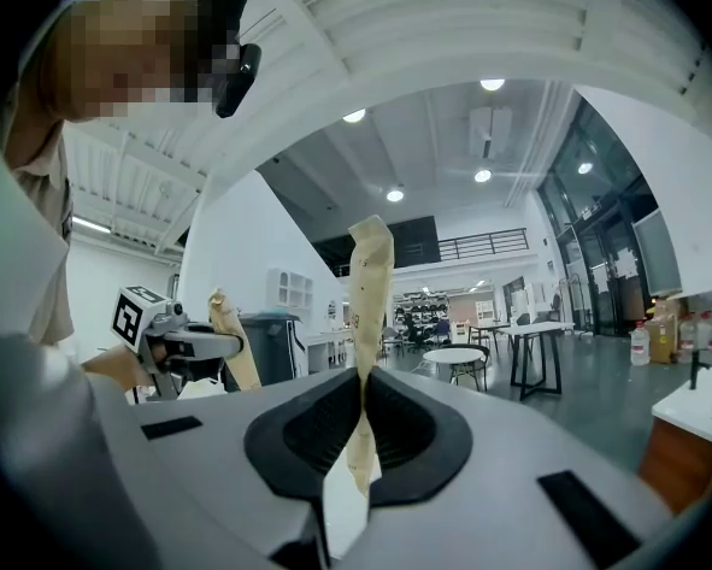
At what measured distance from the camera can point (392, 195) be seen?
18.068 feet

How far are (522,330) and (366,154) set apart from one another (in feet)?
21.000

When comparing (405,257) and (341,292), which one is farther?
(405,257)

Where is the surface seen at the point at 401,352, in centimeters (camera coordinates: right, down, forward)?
(131.2, 196.9, 502.0)

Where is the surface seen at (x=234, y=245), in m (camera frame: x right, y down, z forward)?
(-1.815, -0.578, 2.415)

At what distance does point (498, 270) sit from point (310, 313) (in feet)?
20.268

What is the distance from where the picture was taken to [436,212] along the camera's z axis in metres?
6.291

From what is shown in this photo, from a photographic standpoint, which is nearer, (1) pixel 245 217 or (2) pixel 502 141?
(1) pixel 245 217

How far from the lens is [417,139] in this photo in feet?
14.761

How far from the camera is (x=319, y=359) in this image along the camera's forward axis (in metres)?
3.459

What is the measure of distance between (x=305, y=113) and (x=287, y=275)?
2.603 meters

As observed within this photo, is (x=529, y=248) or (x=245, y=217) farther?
(x=529, y=248)

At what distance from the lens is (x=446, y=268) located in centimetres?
575.4

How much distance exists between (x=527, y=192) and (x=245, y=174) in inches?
294.82

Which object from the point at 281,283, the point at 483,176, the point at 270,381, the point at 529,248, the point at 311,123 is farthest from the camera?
the point at 529,248

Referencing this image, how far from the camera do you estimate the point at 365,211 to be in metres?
7.420

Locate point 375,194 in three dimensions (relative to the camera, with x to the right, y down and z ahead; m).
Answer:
(0.796, -3.860, 7.225)

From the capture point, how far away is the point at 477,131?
124.58 inches

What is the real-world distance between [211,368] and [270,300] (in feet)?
9.721

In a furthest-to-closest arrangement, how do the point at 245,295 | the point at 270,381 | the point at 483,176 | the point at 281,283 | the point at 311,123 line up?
the point at 483,176 → the point at 281,283 → the point at 245,295 → the point at 270,381 → the point at 311,123

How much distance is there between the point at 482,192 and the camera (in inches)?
219.72

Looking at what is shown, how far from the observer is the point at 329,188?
6.826 metres

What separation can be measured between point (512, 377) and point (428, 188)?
700.1 cm
